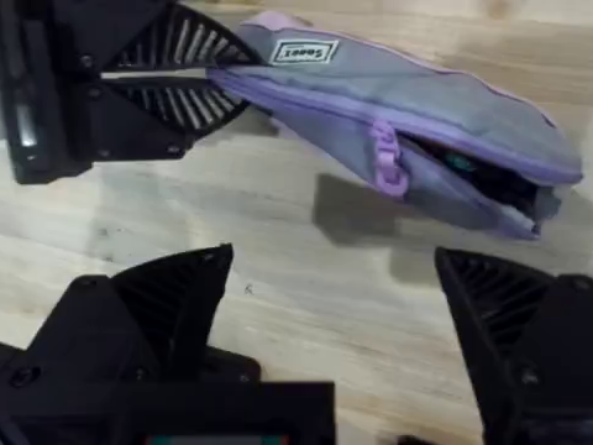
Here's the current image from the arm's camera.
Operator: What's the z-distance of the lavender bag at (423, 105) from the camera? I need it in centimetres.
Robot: 21.0
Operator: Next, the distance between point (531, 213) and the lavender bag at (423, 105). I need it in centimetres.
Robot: 8.8
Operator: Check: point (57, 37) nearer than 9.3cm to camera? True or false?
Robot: False
